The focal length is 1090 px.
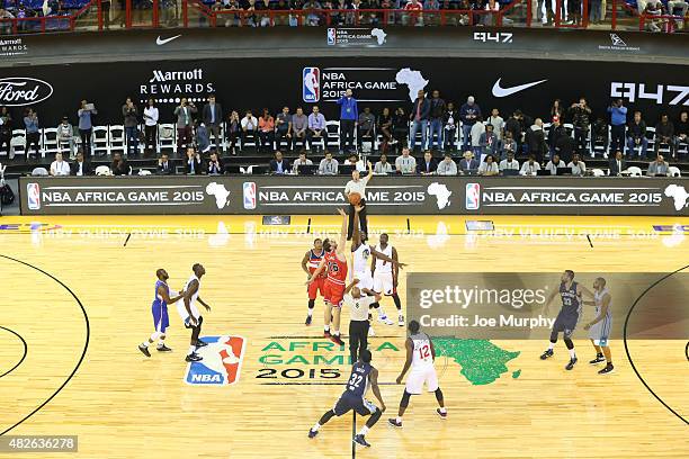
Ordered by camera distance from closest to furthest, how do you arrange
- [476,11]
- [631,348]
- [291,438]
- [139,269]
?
1. [291,438]
2. [631,348]
3. [139,269]
4. [476,11]

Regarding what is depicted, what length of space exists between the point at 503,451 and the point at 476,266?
8142 millimetres

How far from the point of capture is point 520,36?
30609mm

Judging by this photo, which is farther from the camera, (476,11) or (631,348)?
(476,11)

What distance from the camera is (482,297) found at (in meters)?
21.7

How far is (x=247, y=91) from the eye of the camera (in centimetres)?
3209

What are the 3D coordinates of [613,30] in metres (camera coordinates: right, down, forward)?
(7.55, -5.59, 30.53)

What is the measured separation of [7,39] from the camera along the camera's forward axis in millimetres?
30984

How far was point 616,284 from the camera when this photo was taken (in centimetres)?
2336

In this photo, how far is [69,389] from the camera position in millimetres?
18328

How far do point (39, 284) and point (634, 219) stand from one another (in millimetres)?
14856

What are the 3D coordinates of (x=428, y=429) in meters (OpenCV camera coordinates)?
(1.32, 3.13, 17.03)

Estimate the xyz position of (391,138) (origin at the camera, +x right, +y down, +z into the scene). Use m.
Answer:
(1.34, -2.59, 31.06)

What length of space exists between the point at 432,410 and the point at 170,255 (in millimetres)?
9580

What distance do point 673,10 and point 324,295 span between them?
16.7m

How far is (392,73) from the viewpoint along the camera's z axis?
31609 mm

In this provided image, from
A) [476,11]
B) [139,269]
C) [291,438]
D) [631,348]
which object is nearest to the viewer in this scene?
[291,438]

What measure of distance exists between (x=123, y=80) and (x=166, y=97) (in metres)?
1.34

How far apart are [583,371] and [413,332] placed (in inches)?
159

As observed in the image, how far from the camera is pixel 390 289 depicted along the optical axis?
810 inches

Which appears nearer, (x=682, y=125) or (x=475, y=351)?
(x=475, y=351)

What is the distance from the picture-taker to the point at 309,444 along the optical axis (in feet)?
54.2
